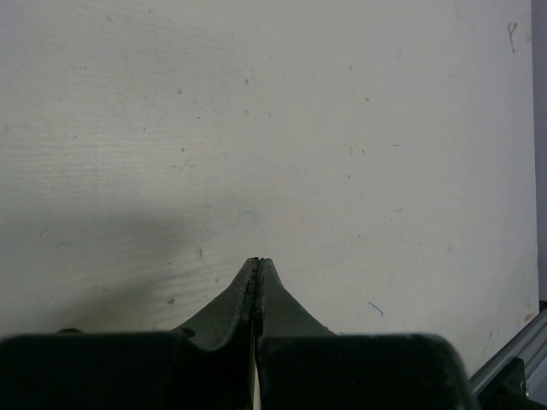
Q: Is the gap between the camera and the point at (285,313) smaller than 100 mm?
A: Yes
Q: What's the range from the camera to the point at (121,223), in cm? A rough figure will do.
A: Maybe 16 cm.
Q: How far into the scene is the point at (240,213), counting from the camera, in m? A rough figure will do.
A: About 0.20 m.
